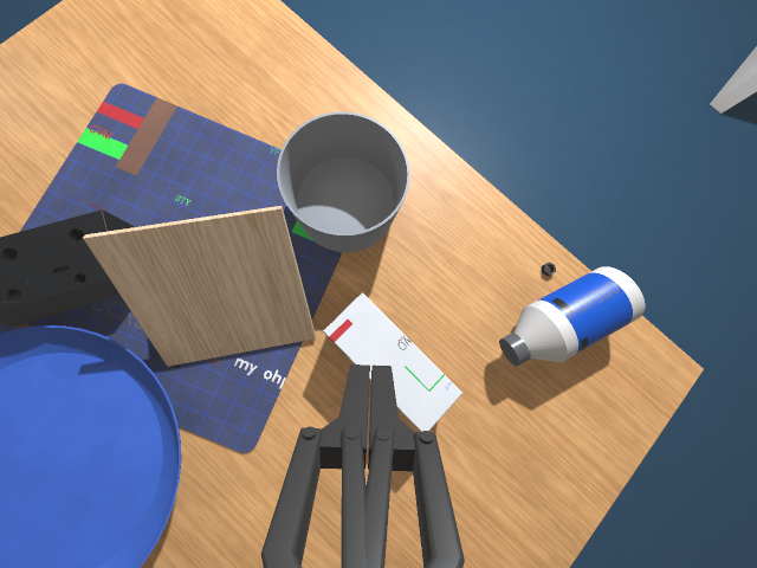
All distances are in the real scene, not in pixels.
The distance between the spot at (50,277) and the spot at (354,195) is 28.9 centimetres.
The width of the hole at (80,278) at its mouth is 1.0 centimetres.
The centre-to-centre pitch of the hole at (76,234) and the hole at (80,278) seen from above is 4.1 centimetres.
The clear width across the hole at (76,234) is 1.2 centimetres.
